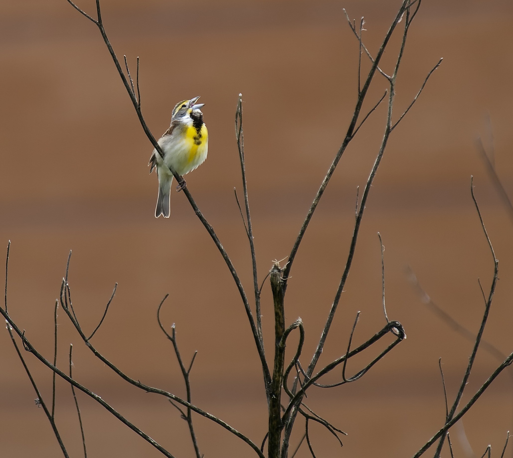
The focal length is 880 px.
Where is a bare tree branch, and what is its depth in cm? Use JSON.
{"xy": [383, 275], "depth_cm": 102.3}
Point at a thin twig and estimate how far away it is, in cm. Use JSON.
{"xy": [248, 219], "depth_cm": 105.8}
